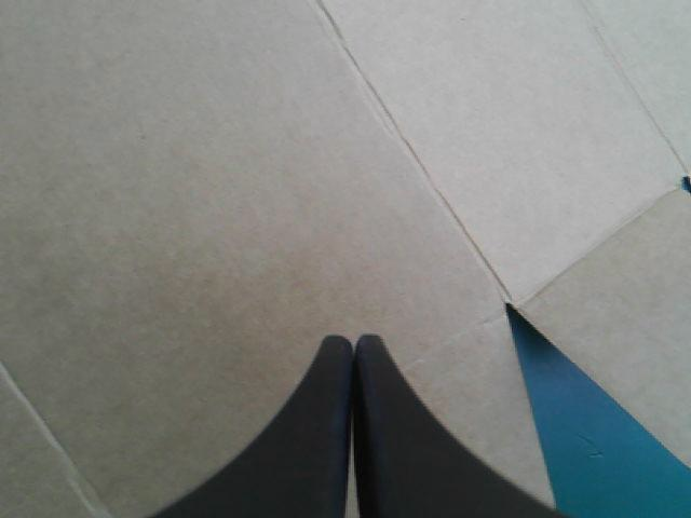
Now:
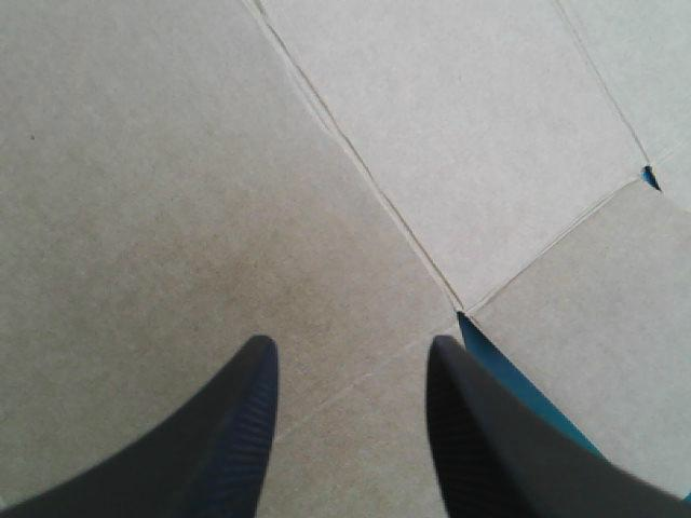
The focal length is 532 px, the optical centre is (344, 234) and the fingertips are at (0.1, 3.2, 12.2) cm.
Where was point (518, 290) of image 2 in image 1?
[564, 285]
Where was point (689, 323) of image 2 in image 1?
out of view
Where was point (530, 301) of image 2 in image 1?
[576, 295]
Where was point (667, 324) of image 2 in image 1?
out of view
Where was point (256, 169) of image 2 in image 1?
[327, 167]
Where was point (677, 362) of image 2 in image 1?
out of view
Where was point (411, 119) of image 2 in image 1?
[465, 127]
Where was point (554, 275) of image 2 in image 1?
[598, 272]
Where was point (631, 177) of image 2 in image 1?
[670, 186]
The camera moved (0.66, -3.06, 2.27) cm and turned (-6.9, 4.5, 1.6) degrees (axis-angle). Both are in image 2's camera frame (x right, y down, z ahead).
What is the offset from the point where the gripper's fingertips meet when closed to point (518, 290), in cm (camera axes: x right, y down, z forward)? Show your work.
Same point in image 1: (564, 285)
Lens distortion: small
Without the rotation = (564, 285) rotated by (6.9, -4.5, -1.6) degrees = (516, 215)
Shift in y = 215 − 290 = -75 px
Pixels from centre = 215 − 234 = -19 px
Depth = (focal length × move down − pixels from centre × move ahead) / shift = (532 × (-3.06) − (-19) × 2.27) / (-75) = (-1627.92 − (-43.13)) / (-75) = -1584.79 / (-75) = 21.1 cm
Right of the camera = (x − centre x) × depth / focal length = (518 − 344) × 21.1 / 532 = 6.9 cm
Down from the camera = (y − centre y) × depth / focal length = (290 − 234) × 21.1 / 532 = 2.2 cm
Offset = (right, down, depth) − fingertips = (6.9, 2.2, 21.1) − (0.1, 3.2, 12.2) = (6.8, -1.0, 8.9) cm
Between the fingers? no
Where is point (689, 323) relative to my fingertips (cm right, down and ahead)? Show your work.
Same point in image 1: out of view, so can't triangulate
Estimated depth ≈ 18.9 cm
Right of the camera ≈ 12.1 cm
Down from the camera ≈ 3.1 cm
Offset = (right, down, depth) − fingertips = (12.1, 3.1, 18.9) − (0.1, 3.2, 12.2) = (12.0, -0.1, 6.7) cm
Between the fingers? no
